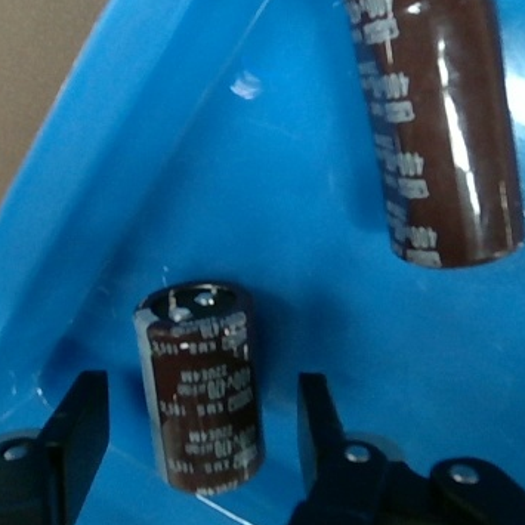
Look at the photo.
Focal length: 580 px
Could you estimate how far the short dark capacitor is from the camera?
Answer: About 0.132 meters.
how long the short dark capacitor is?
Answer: Around 0.051 meters long.
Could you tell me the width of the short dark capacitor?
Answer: Somewhere near 0.026 meters.
